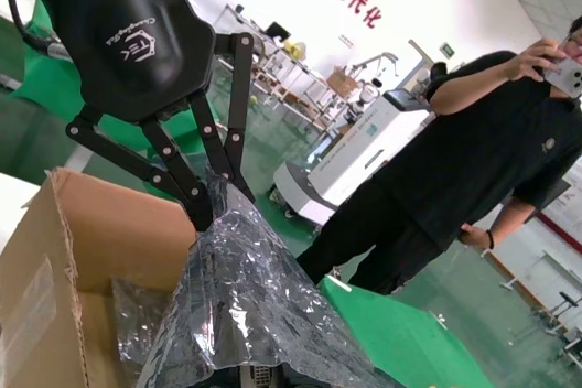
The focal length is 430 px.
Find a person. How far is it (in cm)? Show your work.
Pixel: (452, 151)
Endpoints: (423, 130), (536, 210)
Size in pixels = sqrt((536 - 423)**2 + (210 - 130)**2) = 138 px
True size ~ 50.0 cm
Depth = focal length * true size / size in pixels = 430 * 50.0 / 138 = 155.8 cm
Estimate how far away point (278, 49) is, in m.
5.43
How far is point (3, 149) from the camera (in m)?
1.82
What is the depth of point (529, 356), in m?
4.70
